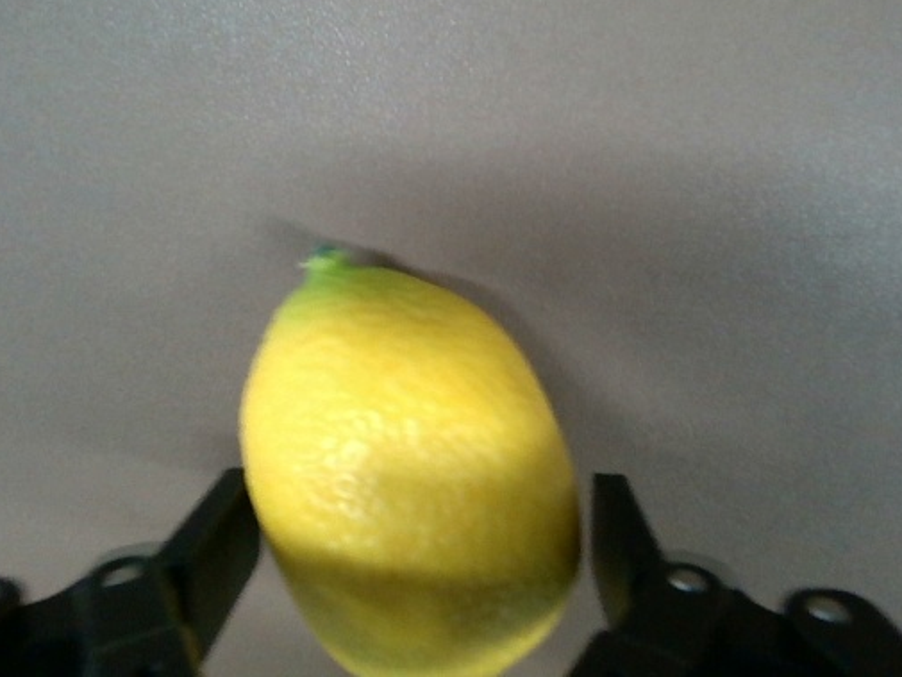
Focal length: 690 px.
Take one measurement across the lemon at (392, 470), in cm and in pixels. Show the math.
Physical span ≈ 5.8 cm
Edge pixels: (264, 527), (548, 401)
Span in pixels = √((548 − 264)² + (527 − 401)²) = 311 px
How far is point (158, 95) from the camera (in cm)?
15.9
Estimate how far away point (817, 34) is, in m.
0.152
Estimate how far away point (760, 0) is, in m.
0.151
